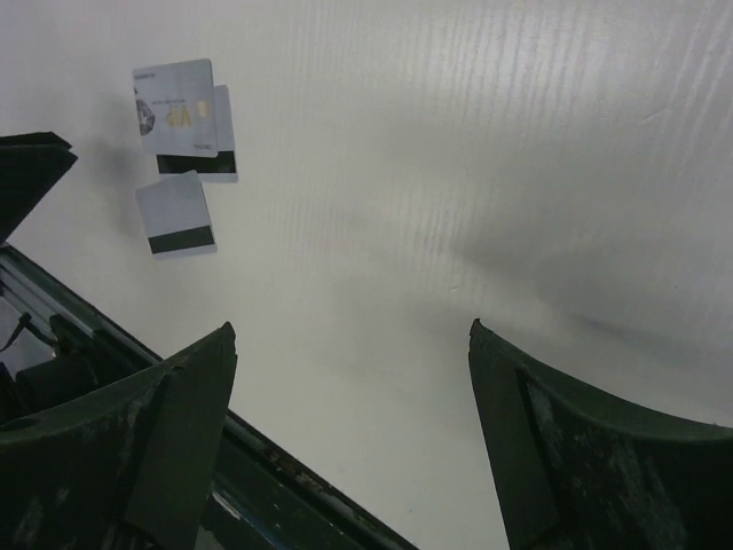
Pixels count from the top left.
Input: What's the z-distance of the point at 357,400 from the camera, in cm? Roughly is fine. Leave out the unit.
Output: 24
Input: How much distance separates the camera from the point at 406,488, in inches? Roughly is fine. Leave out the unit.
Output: 9
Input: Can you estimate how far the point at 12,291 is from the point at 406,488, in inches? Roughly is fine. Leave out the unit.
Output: 25
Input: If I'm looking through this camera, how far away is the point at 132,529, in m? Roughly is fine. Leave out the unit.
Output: 0.08
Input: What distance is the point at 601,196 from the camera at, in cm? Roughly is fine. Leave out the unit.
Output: 15
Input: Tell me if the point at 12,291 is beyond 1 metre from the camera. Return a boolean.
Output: False
